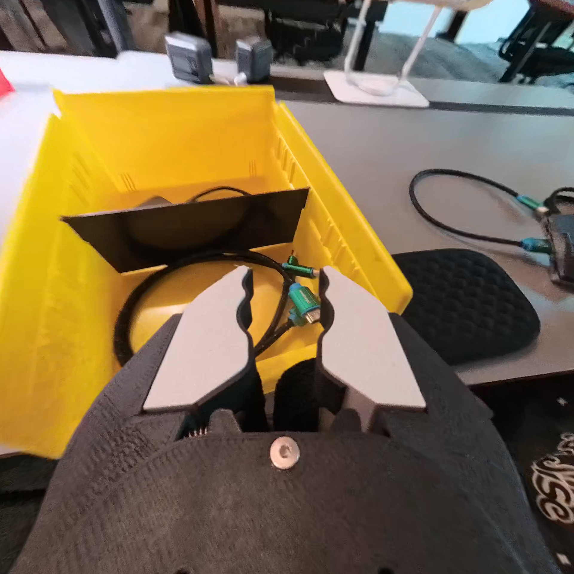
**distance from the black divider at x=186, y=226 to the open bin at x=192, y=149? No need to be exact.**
Around 13 centimetres, point to point.

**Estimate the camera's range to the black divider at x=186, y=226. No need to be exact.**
Roughly 22 centimetres from the viewpoint.

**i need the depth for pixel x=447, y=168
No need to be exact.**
It's about 42 centimetres away.

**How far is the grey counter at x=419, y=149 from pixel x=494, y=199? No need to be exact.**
They're about 16 centimetres apart.

